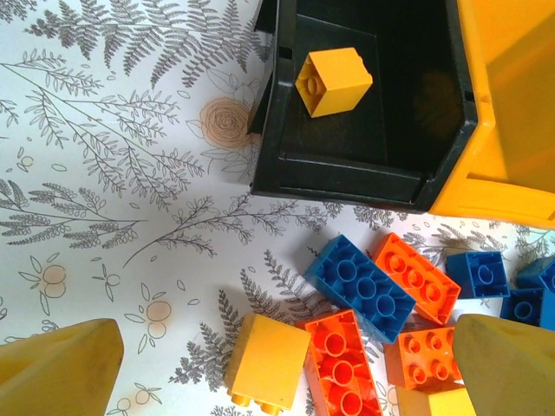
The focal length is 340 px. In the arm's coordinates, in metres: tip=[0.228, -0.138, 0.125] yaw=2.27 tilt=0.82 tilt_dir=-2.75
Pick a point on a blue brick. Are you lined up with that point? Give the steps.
Blue brick: pixel (348, 277)
Where the gripper would land, going straight down: (225, 327)
Error right in the picture ≈ 0.071 m
Error up in the picture ≈ 0.028 m
Picture right, in the arm's axes = (cos(yaw), sin(yaw)) = (cos(2.27), sin(2.27)) = (-0.644, 0.765)
Picture up, in the arm's axes = (-sin(yaw), cos(yaw)) = (-0.765, -0.644)
Move = error right * picture right + error up * picture up = 0.071 * (-0.644, 0.765) + 0.028 * (-0.765, -0.644) = (-0.067, 0.036) m
Target = tip + move = (0.228, -0.138) + (-0.067, 0.036) = (0.161, -0.102) m
Distance to move = sqrt((-0.067)^2 + 0.036^2) = 0.076 m
Lined up (within 0.02 m)? 0.076 >= 0.02, so no
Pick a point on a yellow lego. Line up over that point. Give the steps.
Yellow lego: pixel (263, 373)
Where the gripper would land, going straight down: (225, 327)
Error right in the picture ≈ 0.015 m
Error up in the picture ≈ -0.021 m
Picture right, in the arm's axes = (cos(yaw), sin(yaw)) = (cos(2.27), sin(2.27)) = (-0.644, 0.765)
Picture up, in the arm's axes = (-sin(yaw), cos(yaw)) = (-0.765, -0.644)
Move = error right * picture right + error up * picture up = 0.015 * (-0.644, 0.765) + (-0.021) * (-0.765, -0.644) = (0.006, 0.025) m
Target = tip + move = (0.228, -0.138) + (0.006, 0.025) = (0.234, -0.113) m
Distance to move = sqrt(0.006^2 + 0.025^2) = 0.026 m
Already lined up (within 0.02 m)? 0.026 >= 0.02, so no
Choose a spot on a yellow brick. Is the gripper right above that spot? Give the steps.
Yellow brick: pixel (447, 399)
Where the gripper would land, going straight down: (225, 327)
Error right in the picture ≈ 0.122 m
Error up in the picture ≈ -0.040 m
Picture right, in the arm's axes = (cos(yaw), sin(yaw)) = (cos(2.27), sin(2.27)) = (-0.644, 0.765)
Picture up, in the arm's axes = (-sin(yaw), cos(yaw)) = (-0.765, -0.644)
Move = error right * picture right + error up * picture up = 0.122 * (-0.644, 0.765) + (-0.040) * (-0.765, -0.644) = (-0.048, 0.119) m
Target = tip + move = (0.228, -0.138) + (-0.048, 0.119) = (0.180, -0.019) m
Distance to move = sqrt((-0.048)^2 + 0.119^2) = 0.128 m
Lined up (within 0.02 m)? 0.128 >= 0.02, so no
